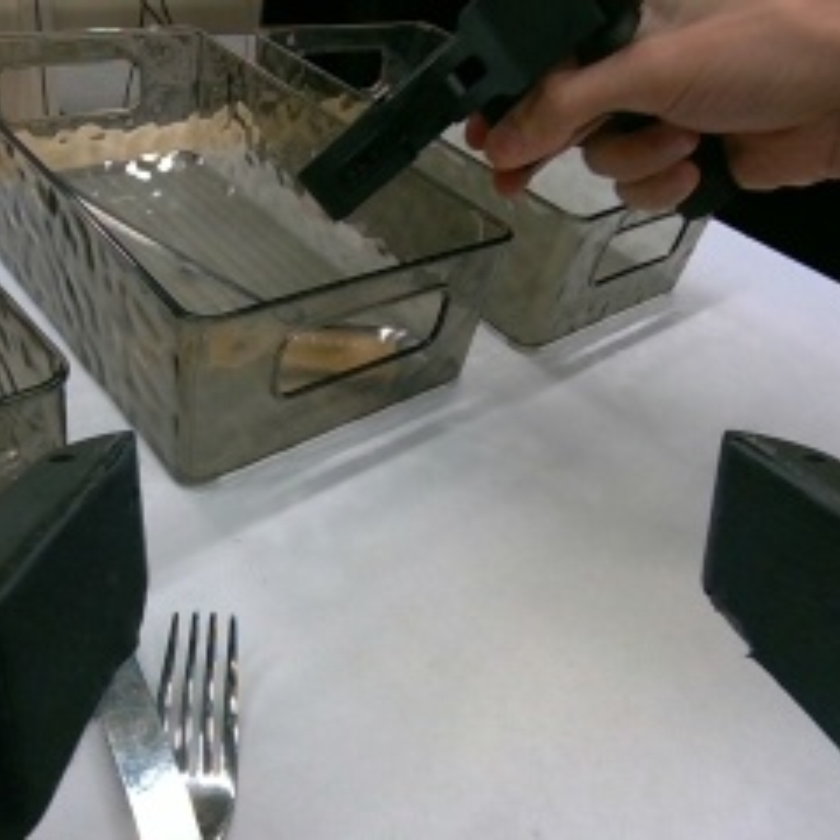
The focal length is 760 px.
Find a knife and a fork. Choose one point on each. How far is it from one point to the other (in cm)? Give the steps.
Knife: at (127, 719), depth ~ 20.8 cm
Fork: at (201, 722), depth ~ 21.5 cm
Gap in the image plane ~ 1.9 cm
Depth gap = 21.5 - 20.8 = 0.7 cm
Distance = sqrt(gap in the image plane**2 + depth gap**2) = sqrt(1.9**2 + 0.7**2) = 2.0 cm
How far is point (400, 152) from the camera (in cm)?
26.2
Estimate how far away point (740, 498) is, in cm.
8.9
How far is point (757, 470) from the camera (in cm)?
8.6
